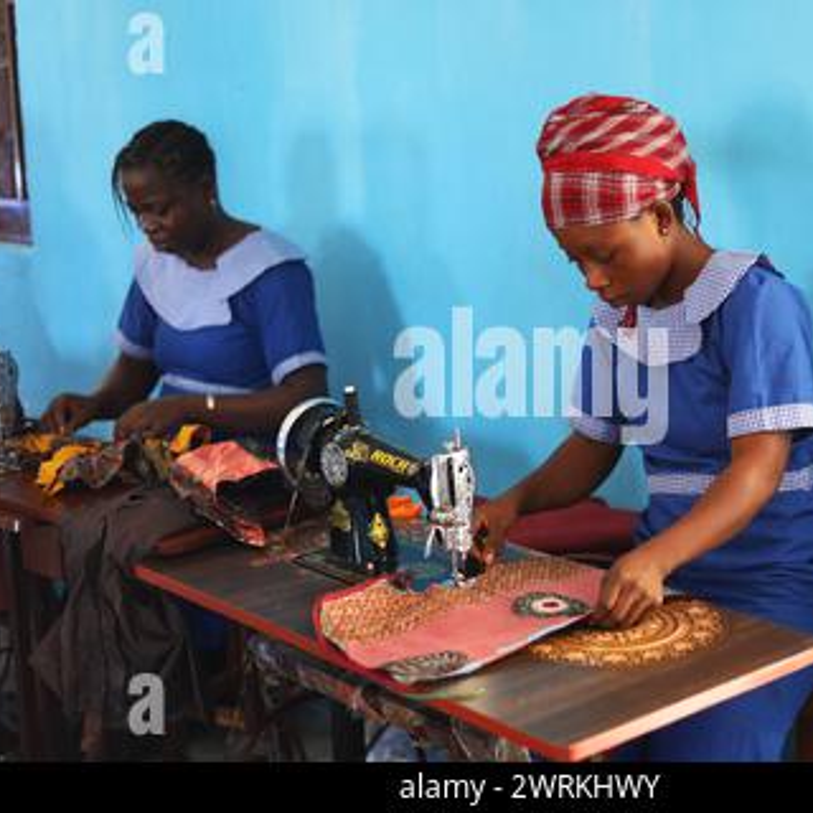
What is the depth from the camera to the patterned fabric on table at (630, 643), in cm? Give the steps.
Edges: (537, 659), (711, 604)
Physical size across the line of sight ≈ 22.7 cm
Size in the image = √((711 − 537)² + (659 − 604)²) = 182 px
Focal length ≈ 1330 px
Distance from the camera = focal length × physical size ÷ size in the image = 1330 × 22.7 ÷ 182 = 165.9 cm
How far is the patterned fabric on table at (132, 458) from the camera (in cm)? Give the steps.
Edges: (38, 464), (205, 441)
Physical size across the line of sight ≈ 31.3 cm
Size in the image = √((205 − 38)² + (464 − 441)²) = 169 px
Distance from the camera = focal length × physical size ÷ size in the image = 1330 × 31.3 ÷ 169 = 246.3 cm
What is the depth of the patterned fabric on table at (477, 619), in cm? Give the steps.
Edges: (314, 623), (603, 576)
Physical size across the line of sight ≈ 38.5 cm
Size in the image = √((603 − 314)² + (623 − 576)²) = 293 px
Distance from the camera = focal length × physical size ÷ size in the image = 1330 × 38.5 ÷ 293 = 174.8 cm
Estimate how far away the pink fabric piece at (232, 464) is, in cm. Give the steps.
Edges: (175, 461), (277, 468)
Physical size across the line of sight ≈ 17.1 cm
Size in the image = √((277 − 175)² + (468 − 461)²) = 102 px
Distance from the camera = focal length × physical size ÷ size in the image = 1330 × 17.1 ÷ 102 = 223.0 cm
